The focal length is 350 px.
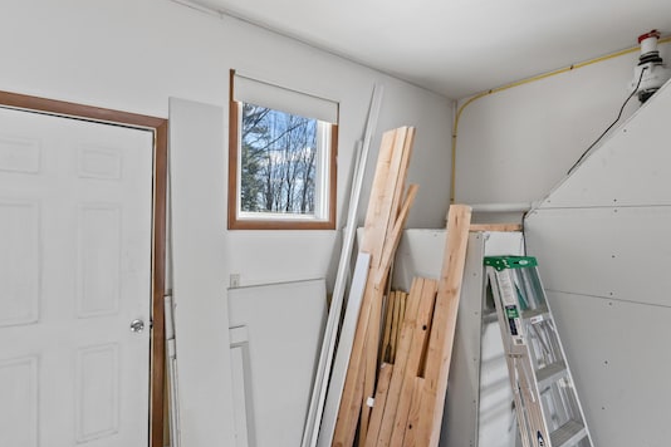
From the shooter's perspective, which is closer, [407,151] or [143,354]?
[143,354]

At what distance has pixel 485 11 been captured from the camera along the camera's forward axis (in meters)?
2.08

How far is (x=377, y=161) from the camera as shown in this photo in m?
2.69

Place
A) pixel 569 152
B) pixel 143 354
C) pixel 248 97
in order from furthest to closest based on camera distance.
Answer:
pixel 569 152 > pixel 248 97 > pixel 143 354

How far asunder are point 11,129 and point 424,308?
224cm

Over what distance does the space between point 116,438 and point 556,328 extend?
2.46 metres

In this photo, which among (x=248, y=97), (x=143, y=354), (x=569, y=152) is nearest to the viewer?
(x=143, y=354)

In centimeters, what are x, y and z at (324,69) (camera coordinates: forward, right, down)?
(256, -9, -109)

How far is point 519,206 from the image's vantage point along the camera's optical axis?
9.60ft

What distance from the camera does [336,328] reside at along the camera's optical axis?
7.93 ft

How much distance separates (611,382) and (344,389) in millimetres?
1443

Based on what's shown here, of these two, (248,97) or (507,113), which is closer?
(248,97)

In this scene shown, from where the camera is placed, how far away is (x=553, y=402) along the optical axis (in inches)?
77.6

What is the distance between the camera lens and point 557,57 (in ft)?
8.72

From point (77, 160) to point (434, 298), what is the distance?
2.01m

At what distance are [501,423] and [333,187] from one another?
1.83 metres

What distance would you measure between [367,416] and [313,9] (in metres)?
2.43

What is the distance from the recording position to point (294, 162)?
256 cm

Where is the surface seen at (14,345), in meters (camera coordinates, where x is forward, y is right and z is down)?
(1.51, -1.49, 0.57)

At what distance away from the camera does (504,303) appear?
182 centimetres

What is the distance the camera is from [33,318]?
155cm

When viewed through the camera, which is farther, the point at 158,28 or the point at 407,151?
the point at 407,151

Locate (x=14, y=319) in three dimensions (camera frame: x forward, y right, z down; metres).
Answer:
(1.51, -1.48, 0.44)
